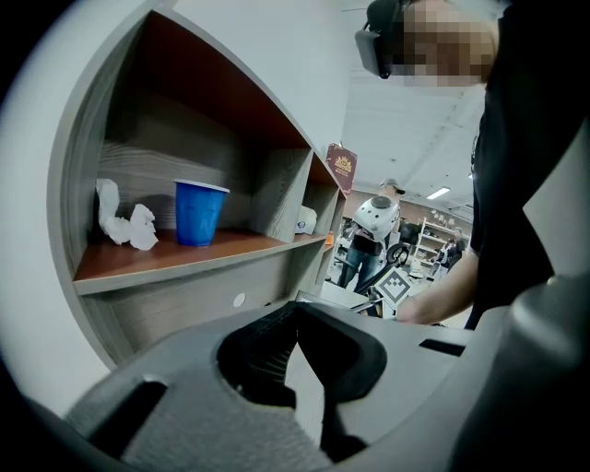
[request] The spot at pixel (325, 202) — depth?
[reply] 562 mm
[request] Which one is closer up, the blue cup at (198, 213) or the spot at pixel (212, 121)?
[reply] The blue cup at (198, 213)
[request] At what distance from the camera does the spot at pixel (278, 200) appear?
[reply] 298 mm
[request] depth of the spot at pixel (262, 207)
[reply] 320 mm
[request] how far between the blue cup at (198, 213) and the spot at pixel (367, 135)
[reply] 3332 mm
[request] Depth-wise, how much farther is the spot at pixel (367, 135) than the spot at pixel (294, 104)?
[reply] 1961 mm
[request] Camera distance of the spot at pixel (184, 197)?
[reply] 132 mm
